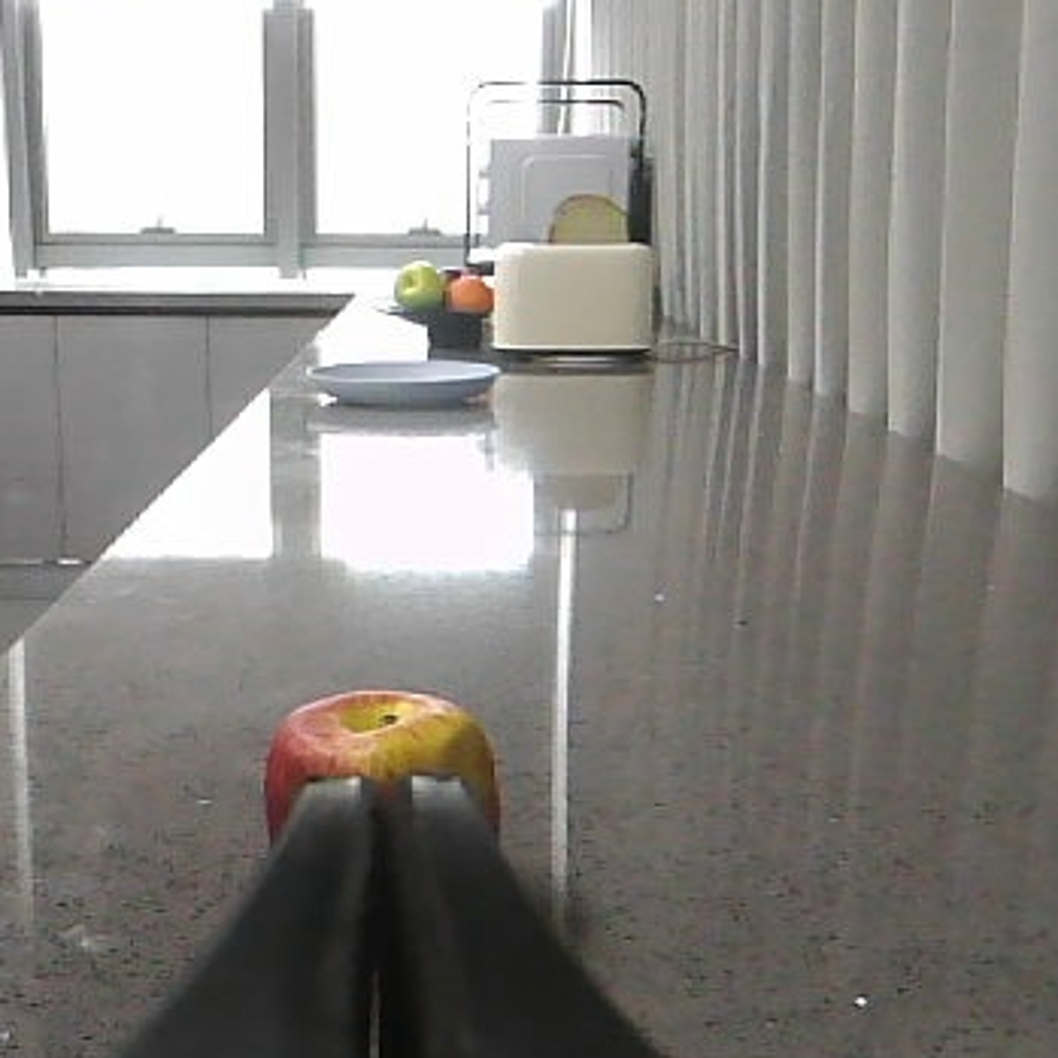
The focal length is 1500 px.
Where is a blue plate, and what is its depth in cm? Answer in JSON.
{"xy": [404, 383], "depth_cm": 168.7}
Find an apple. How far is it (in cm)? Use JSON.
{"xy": [380, 735], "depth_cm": 44.1}
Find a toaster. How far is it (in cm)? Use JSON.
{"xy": [571, 292], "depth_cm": 215.0}
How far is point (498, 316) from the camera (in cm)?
222.0
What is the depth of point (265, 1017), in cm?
8.4
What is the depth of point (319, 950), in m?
0.092
